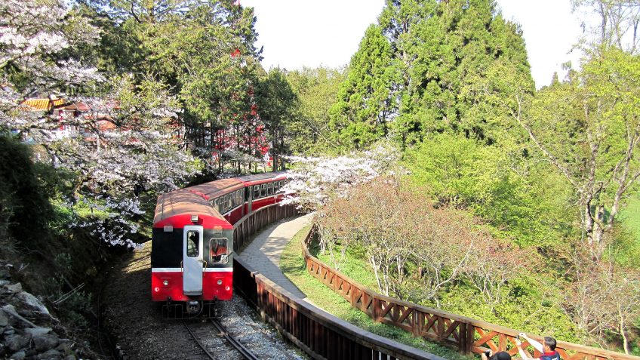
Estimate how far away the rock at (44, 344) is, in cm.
544.1
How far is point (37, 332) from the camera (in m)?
5.60
